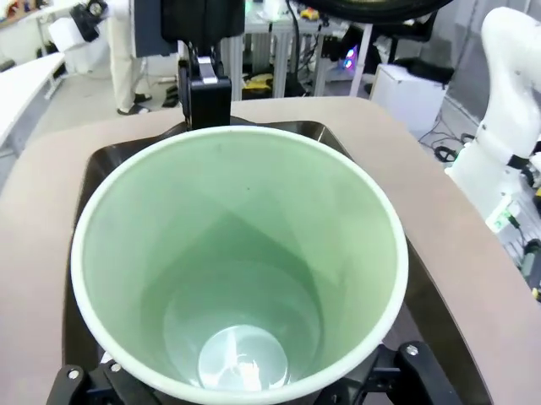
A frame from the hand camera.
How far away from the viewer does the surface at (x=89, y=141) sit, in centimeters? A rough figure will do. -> 37
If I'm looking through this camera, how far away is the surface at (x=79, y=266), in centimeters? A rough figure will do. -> 7
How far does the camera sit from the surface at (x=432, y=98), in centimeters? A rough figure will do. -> 177
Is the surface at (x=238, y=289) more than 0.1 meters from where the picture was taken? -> yes
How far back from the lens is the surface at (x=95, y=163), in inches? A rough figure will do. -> 12
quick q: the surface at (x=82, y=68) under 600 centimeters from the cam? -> yes
